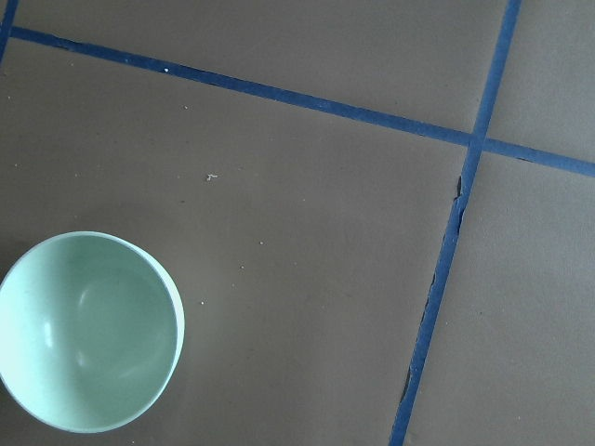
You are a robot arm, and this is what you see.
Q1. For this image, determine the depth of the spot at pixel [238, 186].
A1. 34.1 centimetres

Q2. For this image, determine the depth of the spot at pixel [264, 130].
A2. 34.0 centimetres

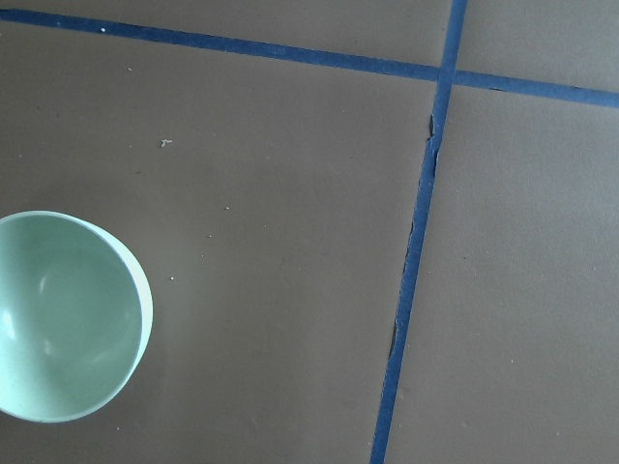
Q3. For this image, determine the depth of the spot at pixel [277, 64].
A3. 32.2 centimetres

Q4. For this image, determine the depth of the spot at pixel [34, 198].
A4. 33.8 centimetres

